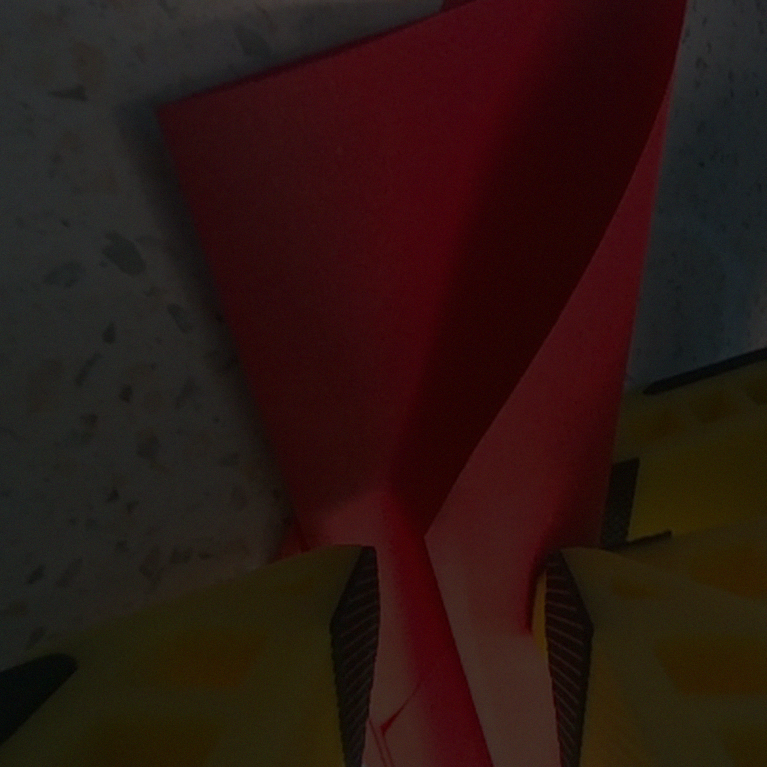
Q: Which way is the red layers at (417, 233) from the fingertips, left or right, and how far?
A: Left: 6 millimetres
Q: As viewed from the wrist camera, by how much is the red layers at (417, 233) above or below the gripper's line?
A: Up: 38 millimetres
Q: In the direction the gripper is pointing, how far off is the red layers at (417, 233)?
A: 23 millimetres
